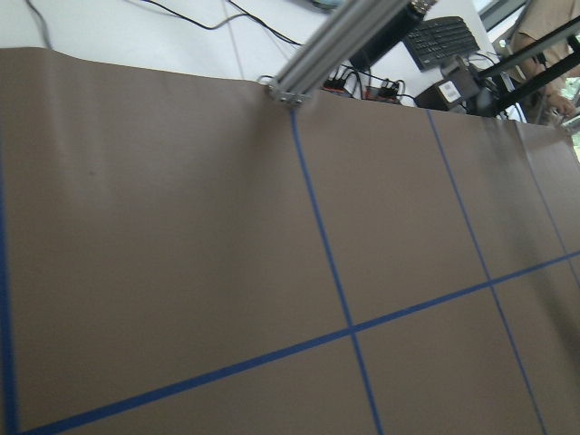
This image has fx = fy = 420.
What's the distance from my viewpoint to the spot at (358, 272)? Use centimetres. Maybe 62.7 centimetres.
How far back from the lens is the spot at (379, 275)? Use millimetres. Around 648 millimetres.
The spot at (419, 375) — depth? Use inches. The camera is 23.8 inches from the spot at (419, 375).
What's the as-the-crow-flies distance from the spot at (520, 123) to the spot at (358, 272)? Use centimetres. Around 74.9 centimetres.
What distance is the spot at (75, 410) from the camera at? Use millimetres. 387 millimetres or so.
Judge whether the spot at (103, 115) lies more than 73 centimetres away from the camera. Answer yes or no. No
